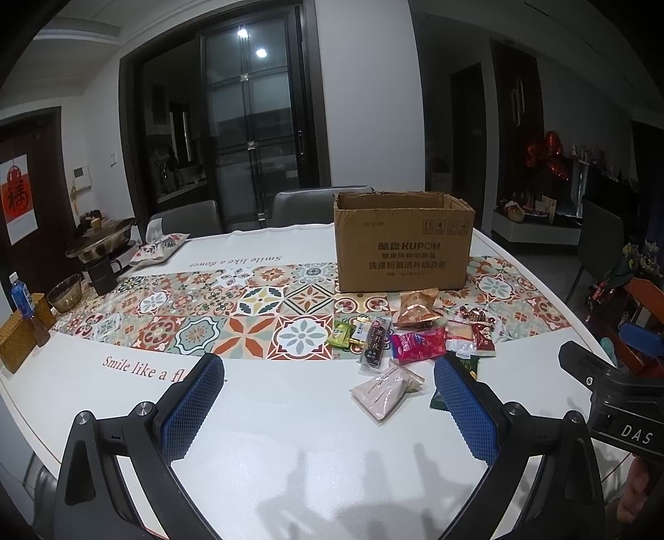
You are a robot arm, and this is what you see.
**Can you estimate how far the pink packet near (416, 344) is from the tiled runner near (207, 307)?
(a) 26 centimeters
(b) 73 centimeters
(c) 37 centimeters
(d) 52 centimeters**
c

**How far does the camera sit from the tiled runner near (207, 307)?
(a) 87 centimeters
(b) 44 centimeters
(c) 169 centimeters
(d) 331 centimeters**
b

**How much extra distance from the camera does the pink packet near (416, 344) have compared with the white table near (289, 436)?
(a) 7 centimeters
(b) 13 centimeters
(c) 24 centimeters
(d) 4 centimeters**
a

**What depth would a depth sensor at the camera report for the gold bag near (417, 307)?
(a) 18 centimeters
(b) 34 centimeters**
b

